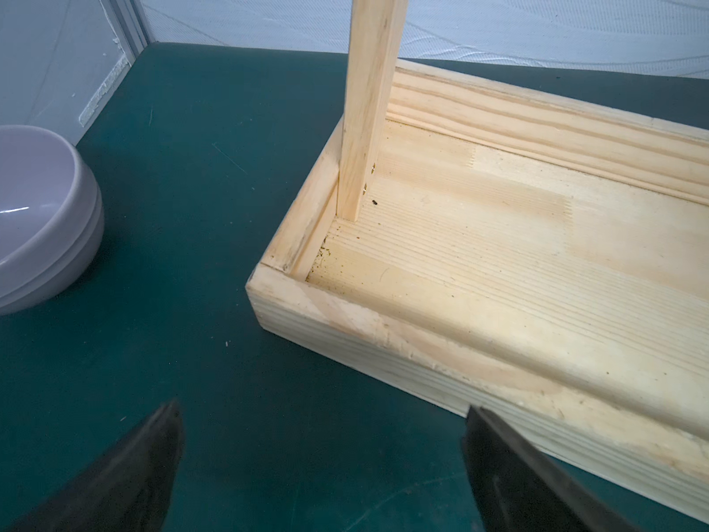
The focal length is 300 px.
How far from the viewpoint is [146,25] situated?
356 millimetres

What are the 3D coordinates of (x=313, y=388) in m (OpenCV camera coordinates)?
(-0.025, 0.067, 0.174)

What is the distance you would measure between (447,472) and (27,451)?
0.724 ft

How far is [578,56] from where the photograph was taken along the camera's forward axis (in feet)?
1.268

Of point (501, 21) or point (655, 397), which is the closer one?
point (655, 397)

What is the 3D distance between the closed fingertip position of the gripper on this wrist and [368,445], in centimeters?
8.1

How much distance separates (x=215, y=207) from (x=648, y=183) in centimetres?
35.8

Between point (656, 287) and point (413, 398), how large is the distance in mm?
186

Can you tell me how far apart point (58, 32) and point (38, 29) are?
0.073ft

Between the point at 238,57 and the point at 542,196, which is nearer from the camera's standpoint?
the point at 542,196

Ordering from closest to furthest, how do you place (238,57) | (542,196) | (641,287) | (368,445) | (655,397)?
1. (368,445)
2. (655,397)
3. (641,287)
4. (542,196)
5. (238,57)

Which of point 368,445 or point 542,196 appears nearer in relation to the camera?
point 368,445

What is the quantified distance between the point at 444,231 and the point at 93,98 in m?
0.417

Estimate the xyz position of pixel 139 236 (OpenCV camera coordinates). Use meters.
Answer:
(-0.164, -0.021, 0.211)

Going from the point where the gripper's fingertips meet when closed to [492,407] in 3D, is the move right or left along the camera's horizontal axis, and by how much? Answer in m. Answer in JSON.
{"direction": "right", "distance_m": 0.072}

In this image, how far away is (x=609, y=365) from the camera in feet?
0.638

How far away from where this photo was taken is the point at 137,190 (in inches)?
9.11

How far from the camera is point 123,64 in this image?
35.1 cm

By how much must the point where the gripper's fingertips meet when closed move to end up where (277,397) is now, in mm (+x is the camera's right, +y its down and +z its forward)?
(-35, 22, 73)

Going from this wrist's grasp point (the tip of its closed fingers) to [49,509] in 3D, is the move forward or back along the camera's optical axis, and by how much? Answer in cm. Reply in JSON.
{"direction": "back", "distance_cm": 4.4}

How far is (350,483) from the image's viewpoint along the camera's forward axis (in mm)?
155

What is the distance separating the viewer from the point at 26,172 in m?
0.182

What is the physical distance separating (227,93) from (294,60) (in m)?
0.096

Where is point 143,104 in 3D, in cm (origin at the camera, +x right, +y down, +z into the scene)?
(-22.2, -15.9, 28.7)

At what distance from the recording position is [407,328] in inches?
5.56

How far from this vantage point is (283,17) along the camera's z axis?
1.080 ft

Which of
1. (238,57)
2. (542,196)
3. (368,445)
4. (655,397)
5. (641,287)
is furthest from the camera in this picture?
(238,57)
